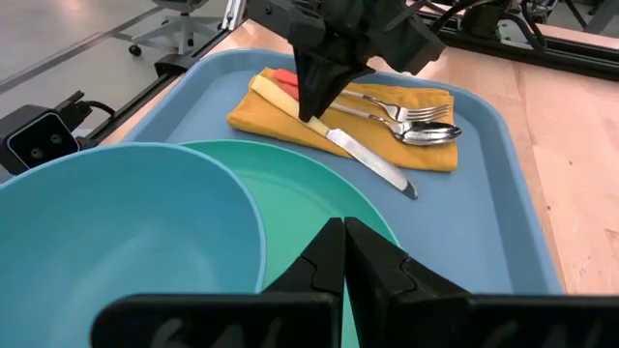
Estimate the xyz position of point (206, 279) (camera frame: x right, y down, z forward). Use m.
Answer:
(-0.065, 0.065, 0.196)

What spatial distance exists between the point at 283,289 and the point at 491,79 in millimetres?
490

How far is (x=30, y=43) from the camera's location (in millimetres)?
1984

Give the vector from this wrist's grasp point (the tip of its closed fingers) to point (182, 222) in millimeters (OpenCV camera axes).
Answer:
(-94, 12, 94)

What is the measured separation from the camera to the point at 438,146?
0.320 metres

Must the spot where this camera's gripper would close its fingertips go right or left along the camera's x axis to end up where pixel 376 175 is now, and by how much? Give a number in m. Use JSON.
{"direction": "right", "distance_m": 0.052}

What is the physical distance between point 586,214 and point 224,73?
0.412 meters

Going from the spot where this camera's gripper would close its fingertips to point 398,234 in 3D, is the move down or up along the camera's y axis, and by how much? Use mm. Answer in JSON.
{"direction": "down", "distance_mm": 29}

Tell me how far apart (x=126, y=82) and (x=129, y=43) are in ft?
1.642

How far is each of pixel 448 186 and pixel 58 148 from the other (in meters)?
0.344

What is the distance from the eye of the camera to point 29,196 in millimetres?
165

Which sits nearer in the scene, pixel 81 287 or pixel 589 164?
pixel 81 287

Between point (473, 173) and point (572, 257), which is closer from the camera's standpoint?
point (572, 257)

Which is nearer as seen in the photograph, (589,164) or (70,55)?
(589,164)

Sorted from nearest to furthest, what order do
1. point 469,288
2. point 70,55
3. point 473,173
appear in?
point 469,288 < point 473,173 < point 70,55

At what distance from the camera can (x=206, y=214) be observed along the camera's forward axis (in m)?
0.196

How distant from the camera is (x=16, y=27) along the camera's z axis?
209.3 centimetres

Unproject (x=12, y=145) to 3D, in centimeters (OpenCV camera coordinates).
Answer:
(-21.9, -2.3, 22.8)

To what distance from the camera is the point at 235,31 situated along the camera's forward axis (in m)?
0.482

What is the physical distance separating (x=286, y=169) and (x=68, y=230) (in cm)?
15.2

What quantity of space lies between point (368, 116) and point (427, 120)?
6.3 cm

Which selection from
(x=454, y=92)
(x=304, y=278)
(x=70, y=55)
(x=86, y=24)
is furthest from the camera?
(x=86, y=24)

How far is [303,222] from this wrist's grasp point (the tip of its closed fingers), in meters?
0.138

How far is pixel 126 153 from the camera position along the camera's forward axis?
0.185 meters

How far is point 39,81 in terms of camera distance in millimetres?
1720

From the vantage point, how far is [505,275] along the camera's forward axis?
0.782 feet

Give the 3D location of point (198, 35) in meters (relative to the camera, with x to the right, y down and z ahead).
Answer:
(-0.745, -0.941, 2.069)
